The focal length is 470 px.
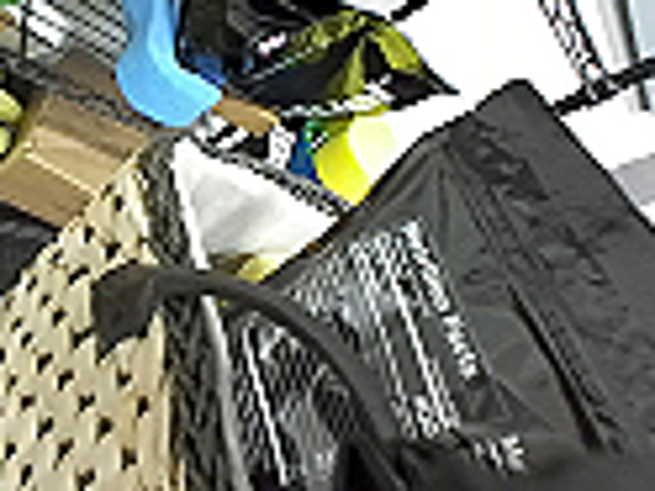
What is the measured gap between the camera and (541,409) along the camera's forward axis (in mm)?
162

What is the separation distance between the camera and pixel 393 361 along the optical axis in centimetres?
18.6

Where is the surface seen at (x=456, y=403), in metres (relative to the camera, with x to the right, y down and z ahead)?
(0.046, 0.057, 0.171)

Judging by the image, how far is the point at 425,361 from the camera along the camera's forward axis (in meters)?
0.182

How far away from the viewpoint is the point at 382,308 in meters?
0.197

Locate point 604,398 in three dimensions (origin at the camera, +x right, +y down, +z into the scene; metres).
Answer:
(0.088, 0.049, 0.156)

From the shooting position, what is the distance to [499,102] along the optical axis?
0.217 metres

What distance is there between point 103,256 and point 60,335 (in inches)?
1.82

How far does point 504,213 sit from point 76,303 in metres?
0.196

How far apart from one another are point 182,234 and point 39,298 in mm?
103

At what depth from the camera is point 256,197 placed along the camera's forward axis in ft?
0.920

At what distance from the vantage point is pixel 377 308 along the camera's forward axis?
19.8 centimetres

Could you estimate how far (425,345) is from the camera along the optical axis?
0.606ft

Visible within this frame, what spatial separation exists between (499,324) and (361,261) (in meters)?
0.061

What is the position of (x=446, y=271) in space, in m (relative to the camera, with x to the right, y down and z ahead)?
(0.047, 0.011, 0.193)

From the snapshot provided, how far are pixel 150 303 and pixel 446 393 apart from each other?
0.369 ft

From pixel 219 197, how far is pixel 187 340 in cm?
11.2

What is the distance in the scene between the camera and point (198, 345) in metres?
0.171
